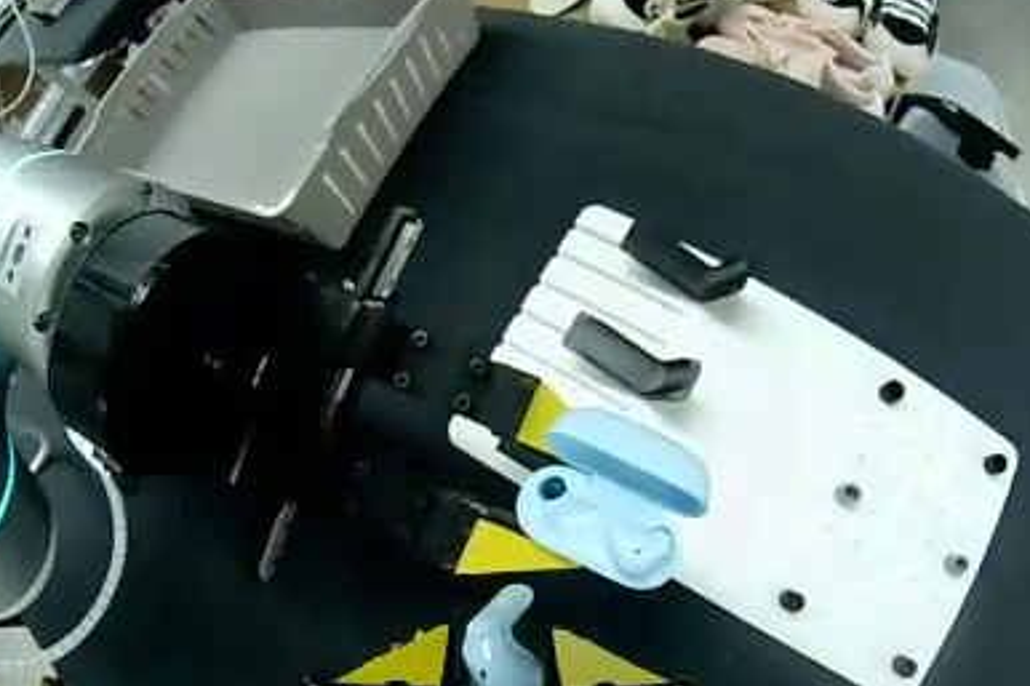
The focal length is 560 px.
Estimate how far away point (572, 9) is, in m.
0.650
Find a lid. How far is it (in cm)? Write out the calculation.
Pixel: (593, 441)
Edge pixels: (556, 422), (709, 492)
Size in pixels = √((709 - 556)² + (492 - 422)²) = 168 px
True size ≈ 4.5 cm
Distance from the camera = focal length · true size / size in pixels = 560 · 4.5 / 168 = 15.0 cm
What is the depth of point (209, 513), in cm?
34.5
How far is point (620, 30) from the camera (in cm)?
34.6
